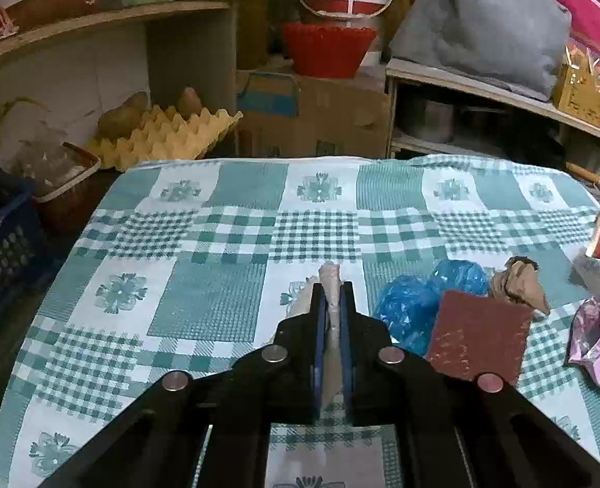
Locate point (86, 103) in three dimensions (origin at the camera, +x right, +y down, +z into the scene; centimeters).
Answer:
(-47.3, -28.5, 52.5)

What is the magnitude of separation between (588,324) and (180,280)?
13.31 inches

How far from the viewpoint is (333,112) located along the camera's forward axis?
637mm

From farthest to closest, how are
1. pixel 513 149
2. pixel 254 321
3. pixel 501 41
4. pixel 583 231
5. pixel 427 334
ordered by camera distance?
pixel 513 149, pixel 501 41, pixel 583 231, pixel 254 321, pixel 427 334

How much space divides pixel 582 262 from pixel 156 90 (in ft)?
3.078

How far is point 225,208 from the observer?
32.1cm

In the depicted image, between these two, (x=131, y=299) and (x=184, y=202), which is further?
(x=184, y=202)

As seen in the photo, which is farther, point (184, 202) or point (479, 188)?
point (479, 188)

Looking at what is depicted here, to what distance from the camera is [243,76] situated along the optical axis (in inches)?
26.03

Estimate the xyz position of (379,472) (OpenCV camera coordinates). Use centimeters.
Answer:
(4.0, 12.9, 14.0)

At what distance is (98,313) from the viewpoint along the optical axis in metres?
0.216

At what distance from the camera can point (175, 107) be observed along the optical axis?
713 millimetres

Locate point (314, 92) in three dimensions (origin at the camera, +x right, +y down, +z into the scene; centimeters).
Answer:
(2.8, -32.5, 63.2)

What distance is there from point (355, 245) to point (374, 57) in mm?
775

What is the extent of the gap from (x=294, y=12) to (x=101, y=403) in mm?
1011

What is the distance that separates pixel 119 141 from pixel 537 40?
3.348ft

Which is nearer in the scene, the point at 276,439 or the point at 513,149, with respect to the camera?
the point at 276,439

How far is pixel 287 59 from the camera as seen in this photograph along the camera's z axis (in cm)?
83.1

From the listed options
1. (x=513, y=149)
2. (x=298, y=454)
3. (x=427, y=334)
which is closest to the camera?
(x=298, y=454)

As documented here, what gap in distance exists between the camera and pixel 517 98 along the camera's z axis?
585 mm

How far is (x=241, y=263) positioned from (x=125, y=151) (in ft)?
1.437

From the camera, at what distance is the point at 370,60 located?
80.2 centimetres

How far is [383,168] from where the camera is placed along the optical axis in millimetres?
370
